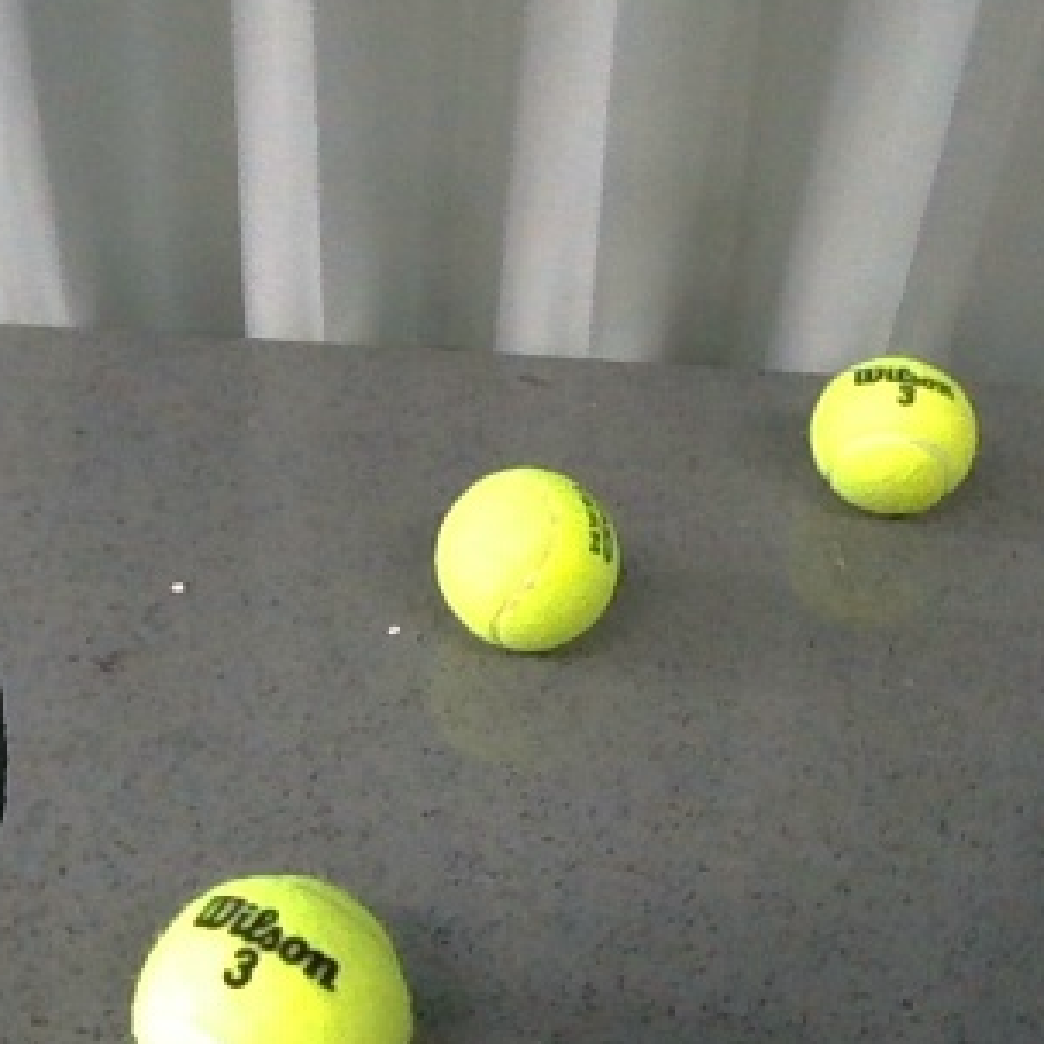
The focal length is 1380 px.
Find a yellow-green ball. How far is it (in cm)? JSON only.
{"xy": [894, 435], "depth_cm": 57.2}
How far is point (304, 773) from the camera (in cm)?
45.3
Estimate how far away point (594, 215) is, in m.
0.67
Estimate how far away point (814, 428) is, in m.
0.61
